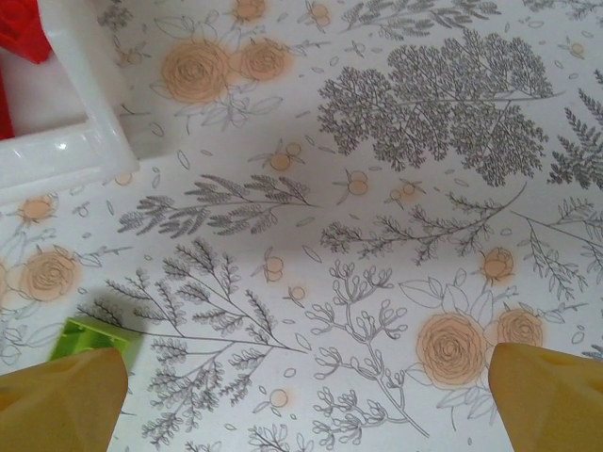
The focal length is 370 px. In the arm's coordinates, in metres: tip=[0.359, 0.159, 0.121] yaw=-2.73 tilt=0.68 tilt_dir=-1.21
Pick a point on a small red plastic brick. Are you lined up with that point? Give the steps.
Small red plastic brick: pixel (22, 33)
Where the gripper would land, going straight down: (298, 340)
Offset right in the picture ~ -0.147 m
Offset up in the picture ~ 0.161 m
Picture right, in the arm's axes = (cos(yaw), sin(yaw)) = (cos(-2.73), sin(-2.73)) = (-0.916, -0.400)
Picture up, in the arm's axes = (-sin(yaw), cos(yaw)) = (0.400, -0.916)
Move = offset right * picture right + offset up * picture up = -0.147 * (-0.916, -0.400) + 0.161 * (0.400, -0.916) = (0.199, -0.089) m
New position = tip + move = (0.359, 0.159) + (0.199, -0.089) = (0.558, 0.070) m
Length of the move = sqrt(0.199**2 + (-0.089)**2) = 0.218 m
Lined up (within 0.02 m)? 0.218 >= 0.02, so no
